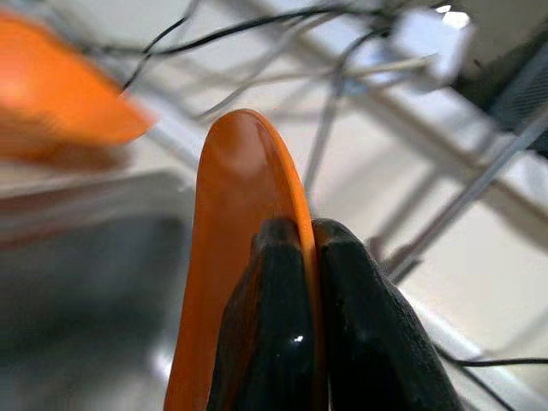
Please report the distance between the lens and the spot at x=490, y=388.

Estimated at 0.415 m.

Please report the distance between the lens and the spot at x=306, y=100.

Estimated at 0.403 m.

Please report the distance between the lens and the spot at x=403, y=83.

Estimated at 0.344 m.

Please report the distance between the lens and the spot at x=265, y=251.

Estimated at 0.071 m.

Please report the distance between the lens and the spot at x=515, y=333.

Estimated at 0.406 m.

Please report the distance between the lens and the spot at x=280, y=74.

Estimated at 0.402 m.

